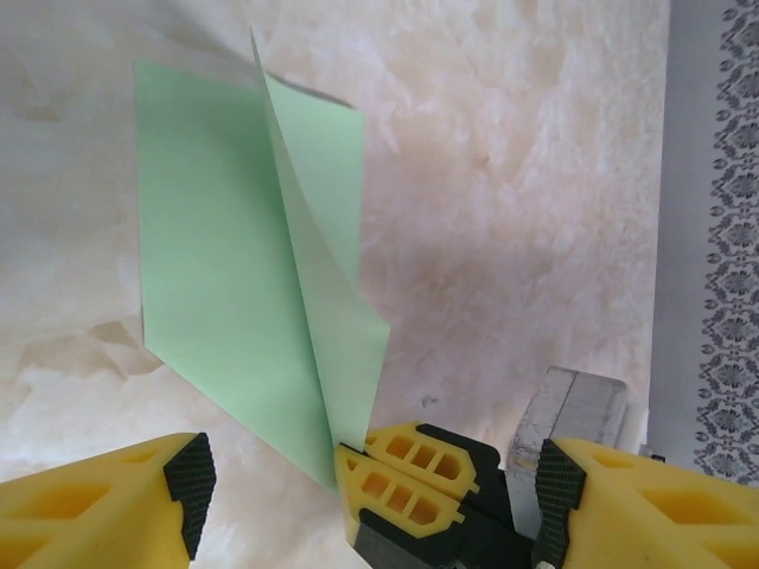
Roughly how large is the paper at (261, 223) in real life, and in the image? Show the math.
Physical span ~ 14.7 cm
Edge pixels: (256, 91), (270, 443)
Span in pixels = sqrt((270 - 256)**2 + (443 - 91)**2) = 352 px
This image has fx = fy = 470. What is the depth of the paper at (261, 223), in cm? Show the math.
Distance = focal length * physical span / span in pixels = 470 * 14.7 / 352 = 19.6 cm
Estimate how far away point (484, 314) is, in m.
0.31
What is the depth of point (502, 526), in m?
0.17
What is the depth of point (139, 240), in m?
0.16
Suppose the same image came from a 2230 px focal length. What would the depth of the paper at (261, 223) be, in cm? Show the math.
Distance = focal length * physical span / span in pixels = 2230 * 14.7 / 352 = 93.1 cm
